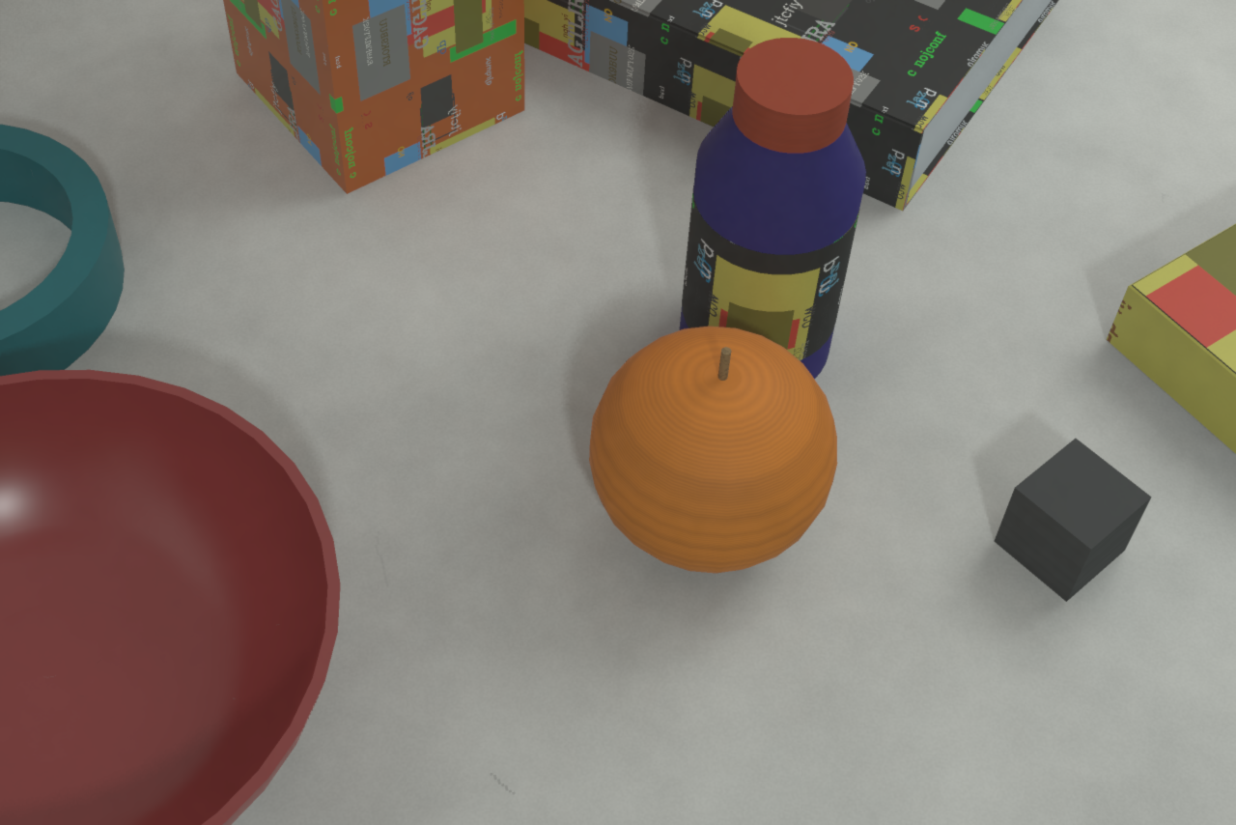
### Could you estimate how far the bottle located at 776,202 is from the camera?
43.4 centimeters

### Not the pixel distance, the real one: how far is the bottle located at 776,202 from point 186,325?
18.7 centimeters

### Depth reading at the block located at 1071,519?
43.8 centimeters

### Would you say point 553,152 sits under 100 centimeters away from the camera?
yes

